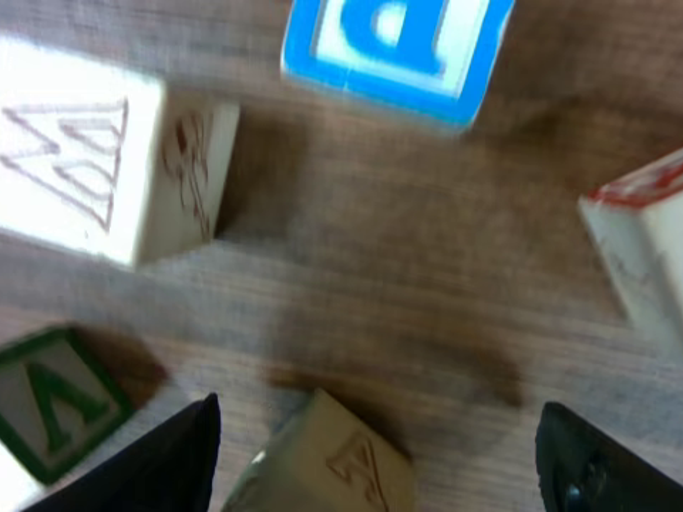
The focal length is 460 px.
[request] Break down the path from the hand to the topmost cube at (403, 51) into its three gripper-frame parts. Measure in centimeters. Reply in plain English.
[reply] 0 cm right, 7 cm up and 0 cm back in the gripper frame.
